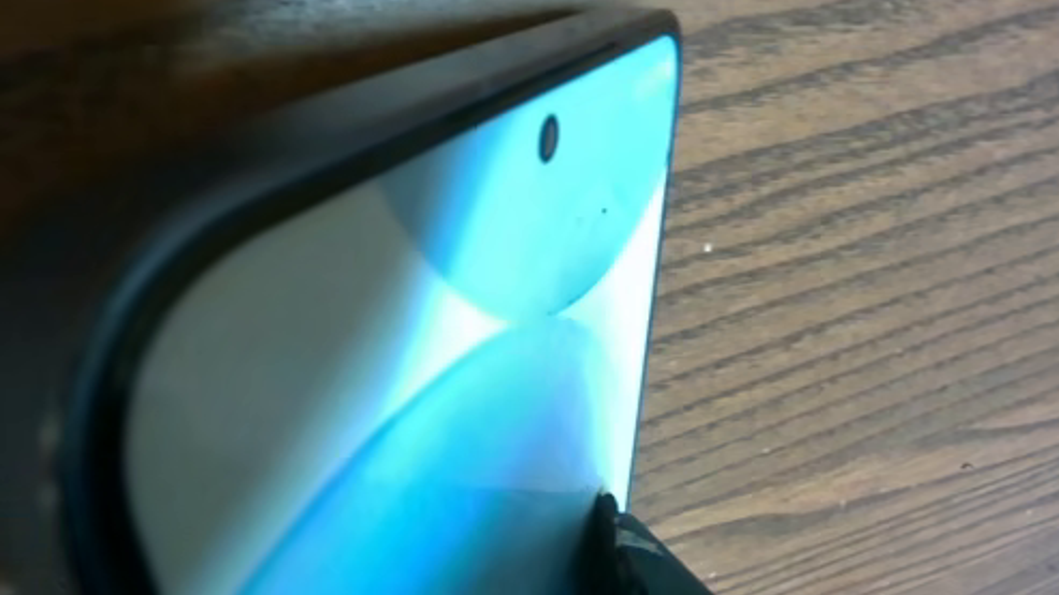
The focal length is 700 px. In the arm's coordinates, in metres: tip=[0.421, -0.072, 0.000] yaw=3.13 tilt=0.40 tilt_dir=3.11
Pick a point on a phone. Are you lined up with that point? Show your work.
Phone: at (327, 381)
Where the gripper would land: (472, 542)
Offset right in the image ≈ -0.018 m
Offset up in the image ≈ 0.041 m
Image right, in the arm's axes = (cos(yaw), sin(yaw)) = (cos(3.13), sin(3.13)) = (-1.000, 0.012)
Image up, in the arm's axes = (-sin(yaw), cos(yaw)) = (-0.012, -1.000)
Move = offset right × image right + offset up × image up = -0.018 × (-1.000, 0.012) + 0.041 × (-0.012, -1.000) = (0.018, -0.041) m
New position = tip + move = (0.421, -0.072) + (0.018, -0.041) = (0.439, -0.113) m
Length of the move = √(0.018² + (-0.041)²) = 0.045 m
Lined up (within 0.02 m)? 0.045 ≥ 0.02, so no
